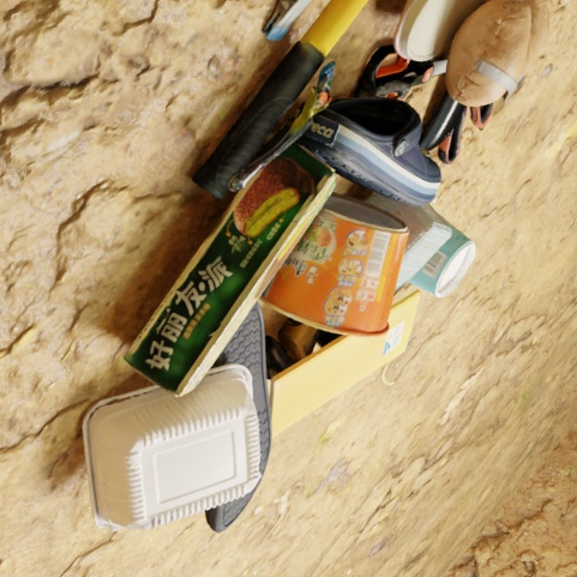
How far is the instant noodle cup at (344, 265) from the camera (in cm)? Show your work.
Edges: (369, 204), (317, 329)
True span ≈ 13.8 cm
Span in pixels = √((369 - 317)² + (329 - 204)²) = 135 px
Focal length ≈ 1100 px
Distance from the camera = focal length × true span / span in pixels = 1100 × 13.8 / 135 = 112.4 cm
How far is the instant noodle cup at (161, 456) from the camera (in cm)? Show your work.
Edges: (89, 474), (258, 427)
True span ≈ 16.7 cm
Span in pixels = √((258 - 89)² + (474 - 427)²) = 175 px
Distance from the camera = focal length × true span / span in pixels = 1100 × 16.7 / 175 = 105.0 cm
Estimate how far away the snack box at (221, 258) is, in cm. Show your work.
Edges: (312, 155), (152, 382)
True span ≈ 25.0 cm
Span in pixels = √((312 - 152)² + (382 - 155)²) = 278 px
Distance from the camera = focal length × true span / span in pixels = 1100 × 25.0 / 278 = 98.9 cm
